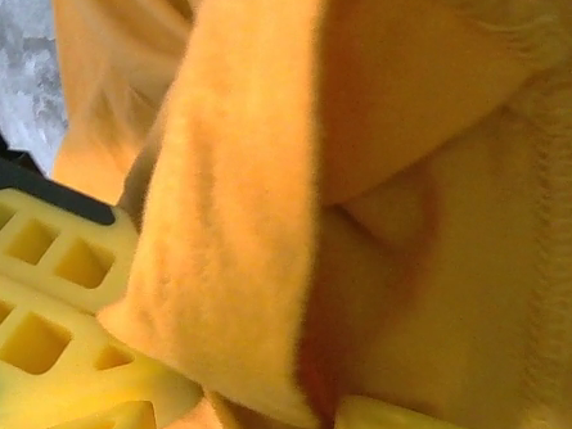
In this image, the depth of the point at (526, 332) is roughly 9.9 centimetres.
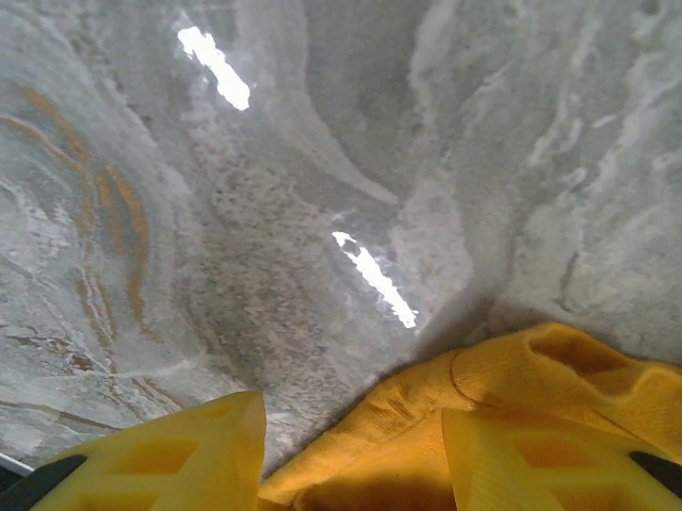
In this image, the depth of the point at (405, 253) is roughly 6.7 centimetres.
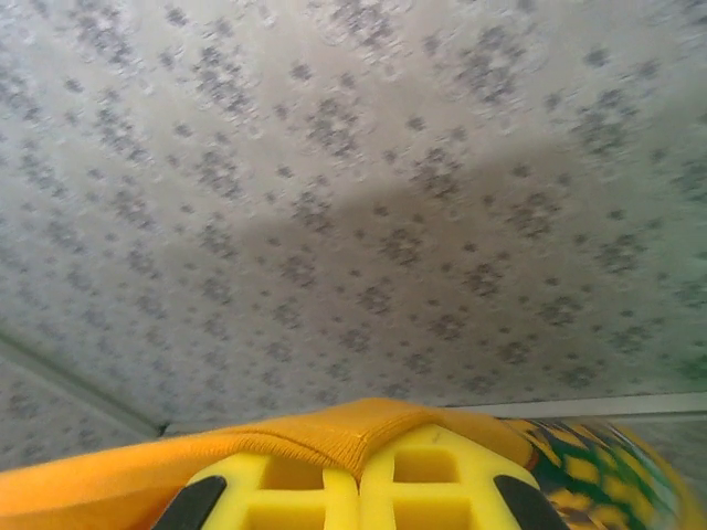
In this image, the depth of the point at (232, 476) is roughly 6.4 centimetres.
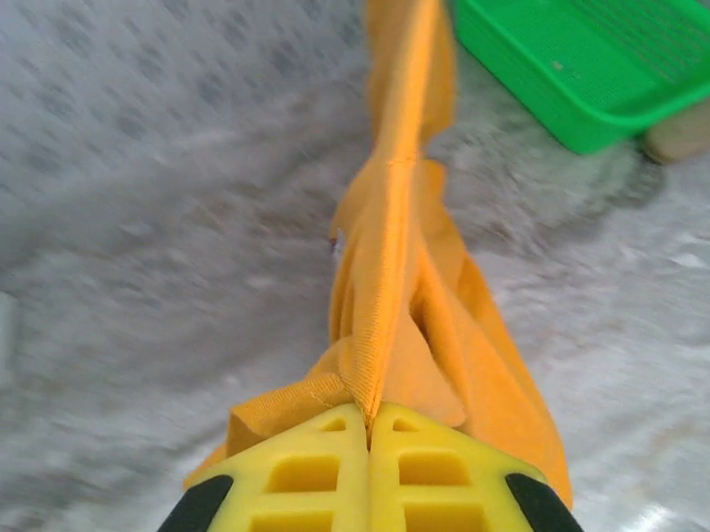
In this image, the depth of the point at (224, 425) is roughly 43.0 centimetres.
